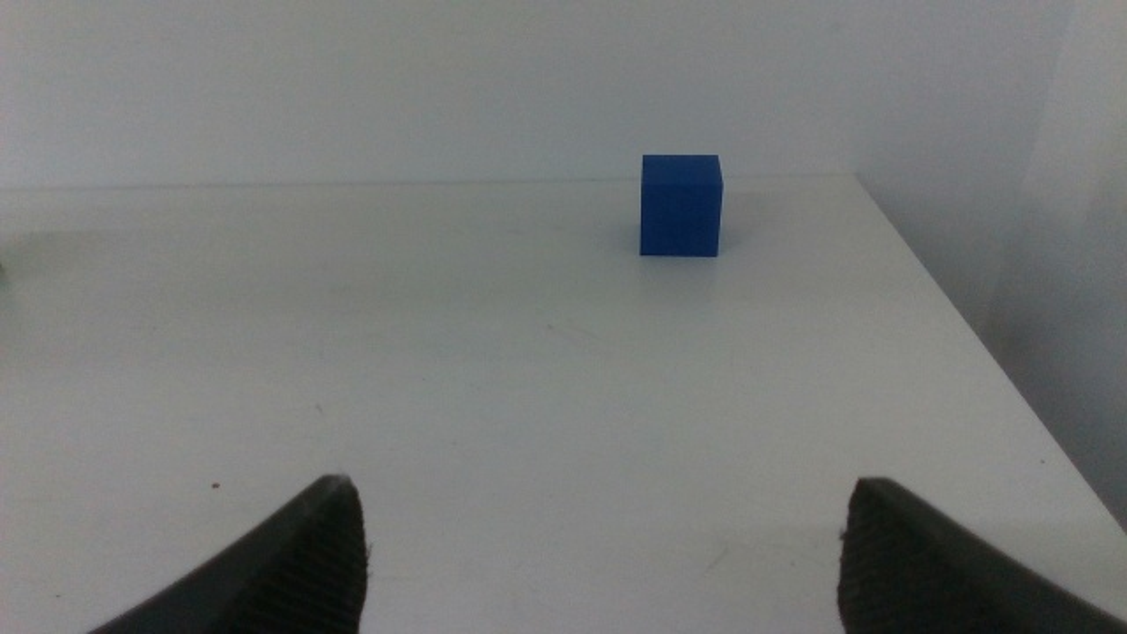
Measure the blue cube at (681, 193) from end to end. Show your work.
True size ~ 6.8 cm
Edge pixels: (681, 155), (681, 256)
Size in pixels = 256 - 155 = 101 px
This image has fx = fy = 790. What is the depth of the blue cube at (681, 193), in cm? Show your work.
Distance = focal length * true size / size in pixels = 790 * 6.8 / 101 = 53.2 cm
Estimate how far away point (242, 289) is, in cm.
49.9
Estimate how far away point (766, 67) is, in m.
0.596
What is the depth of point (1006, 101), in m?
0.601
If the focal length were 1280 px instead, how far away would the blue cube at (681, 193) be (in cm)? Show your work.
Distance = focal length * true size / size in pixels = 1280 * 6.8 / 101 = 86.2 cm
